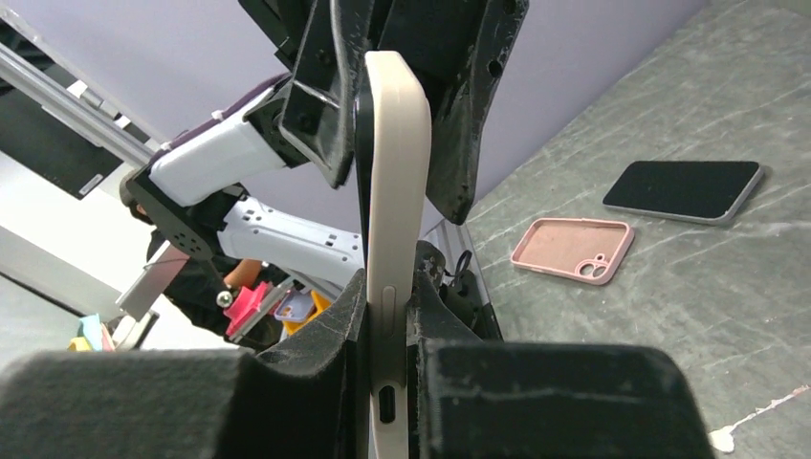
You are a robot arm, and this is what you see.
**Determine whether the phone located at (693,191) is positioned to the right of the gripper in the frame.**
Yep.

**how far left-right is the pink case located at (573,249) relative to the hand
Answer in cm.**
Right 19.3 centimetres.

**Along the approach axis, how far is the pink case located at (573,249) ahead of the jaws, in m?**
0.213 metres.

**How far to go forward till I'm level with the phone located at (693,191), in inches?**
8.0 inches.

